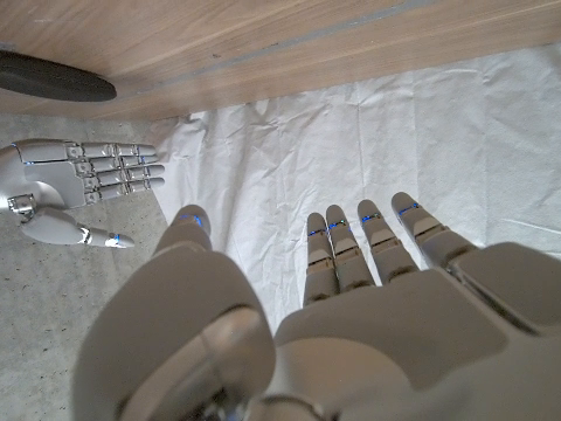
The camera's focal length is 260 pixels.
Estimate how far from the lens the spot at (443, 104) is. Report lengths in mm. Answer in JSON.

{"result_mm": 481}

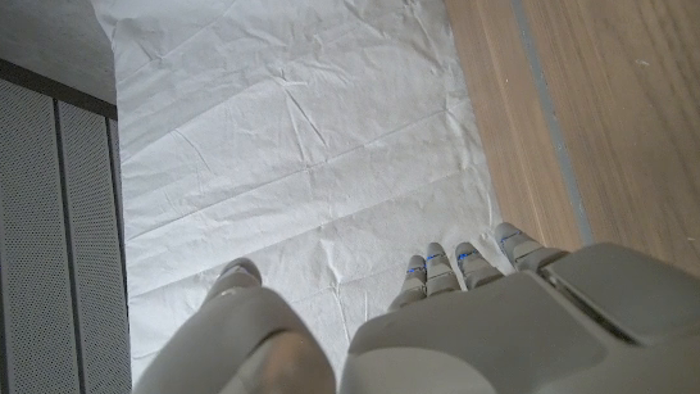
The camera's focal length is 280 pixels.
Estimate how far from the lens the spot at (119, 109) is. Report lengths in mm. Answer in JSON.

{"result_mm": 794}

